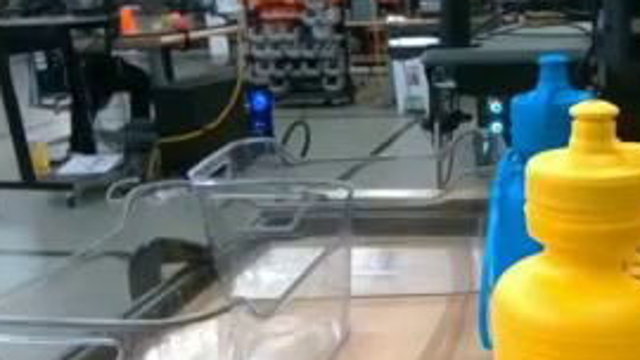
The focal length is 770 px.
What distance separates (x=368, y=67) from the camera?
18.043 feet

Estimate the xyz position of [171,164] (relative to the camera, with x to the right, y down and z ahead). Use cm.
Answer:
(-82.8, -7.2, 467.4)

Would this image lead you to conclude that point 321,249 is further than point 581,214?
Yes

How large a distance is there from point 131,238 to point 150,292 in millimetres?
62

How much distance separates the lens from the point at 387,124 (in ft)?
16.658

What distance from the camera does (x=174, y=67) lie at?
539.2 cm

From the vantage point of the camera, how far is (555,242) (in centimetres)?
25.4

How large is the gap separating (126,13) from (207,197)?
14.722ft

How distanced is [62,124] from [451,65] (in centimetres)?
431.2

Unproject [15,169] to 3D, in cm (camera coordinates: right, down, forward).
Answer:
(-183.2, -4.1, 511.9)

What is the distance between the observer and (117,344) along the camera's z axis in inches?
13.97

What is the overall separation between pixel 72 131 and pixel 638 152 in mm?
4719

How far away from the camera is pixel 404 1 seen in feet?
17.224

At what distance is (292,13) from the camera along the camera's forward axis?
17.271 ft

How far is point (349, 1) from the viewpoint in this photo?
5.290 m

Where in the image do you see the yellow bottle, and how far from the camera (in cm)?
(589, 301), 24.5 cm

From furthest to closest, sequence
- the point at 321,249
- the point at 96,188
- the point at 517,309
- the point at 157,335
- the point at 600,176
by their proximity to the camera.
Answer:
1. the point at 96,188
2. the point at 321,249
3. the point at 157,335
4. the point at 517,309
5. the point at 600,176

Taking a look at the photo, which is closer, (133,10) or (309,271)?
(309,271)
